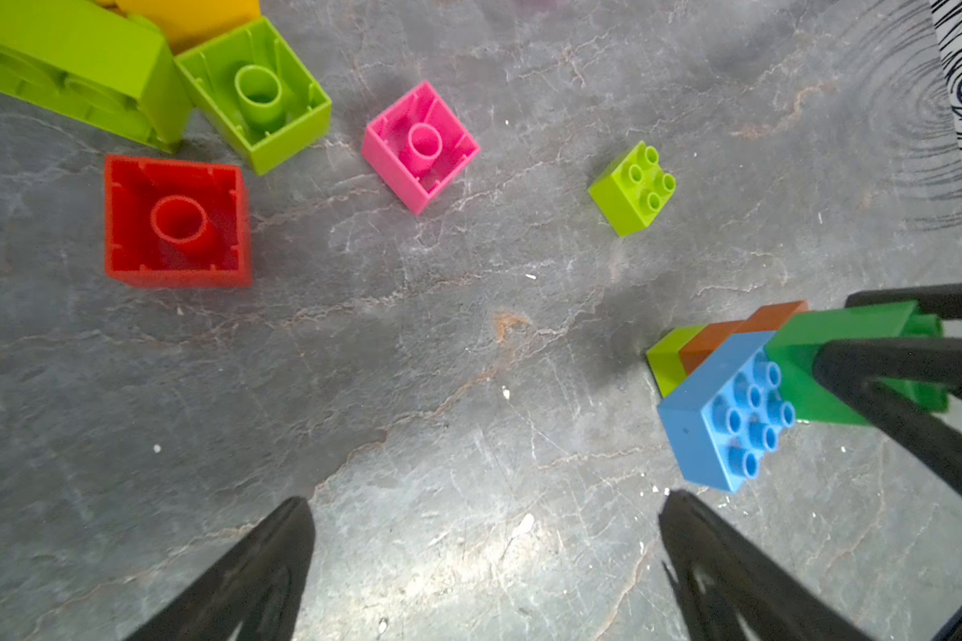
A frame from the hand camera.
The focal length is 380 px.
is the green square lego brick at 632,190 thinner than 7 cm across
Yes
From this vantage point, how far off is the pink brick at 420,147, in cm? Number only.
15.2
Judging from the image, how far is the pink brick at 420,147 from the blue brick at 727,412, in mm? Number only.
148
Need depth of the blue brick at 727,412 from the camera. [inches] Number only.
5.4
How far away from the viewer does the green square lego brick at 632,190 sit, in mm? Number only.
191
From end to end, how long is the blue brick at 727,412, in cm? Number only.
5.5
